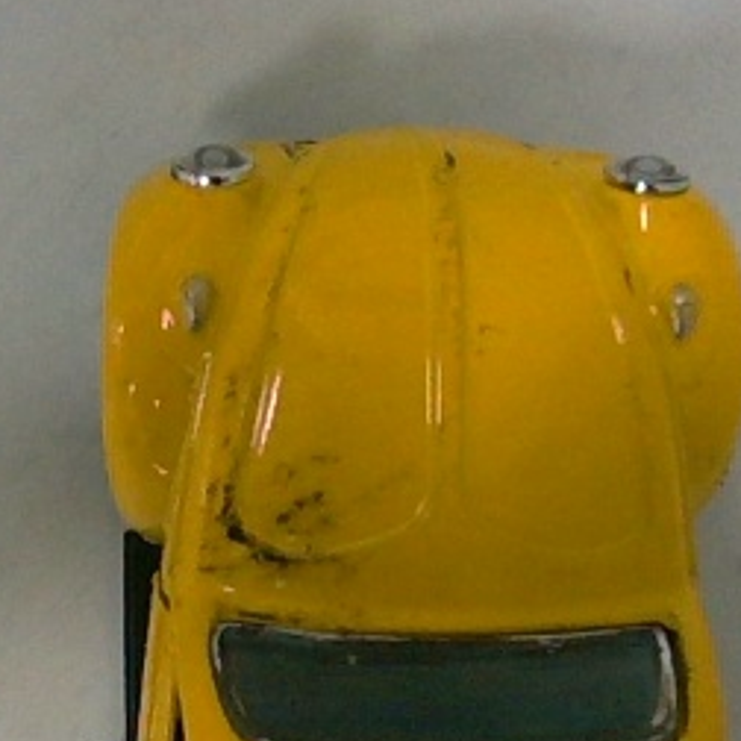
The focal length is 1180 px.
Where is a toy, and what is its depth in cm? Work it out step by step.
Pixel: (436, 674)
Opposite edges: (148, 664), (716, 664)
Span in pixels = 716 - 148 = 568 px
True span: about 3.7 cm
Depth = focal length * true span / span in pixels = 1180 * 3.7 / 568 = 7.7 cm
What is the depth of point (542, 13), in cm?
10.7
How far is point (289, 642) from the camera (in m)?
0.07
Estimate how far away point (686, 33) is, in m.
0.11
